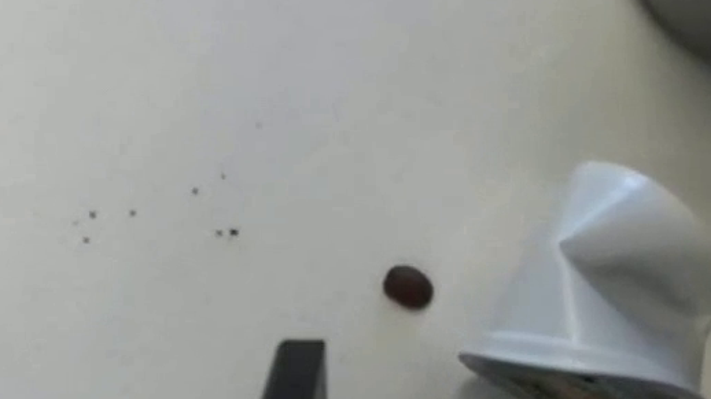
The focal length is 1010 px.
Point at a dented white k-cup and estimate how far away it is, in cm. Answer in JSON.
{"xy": [590, 350], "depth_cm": 17.6}
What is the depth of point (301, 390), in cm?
13.8
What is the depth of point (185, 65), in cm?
19.7
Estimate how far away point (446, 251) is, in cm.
21.1
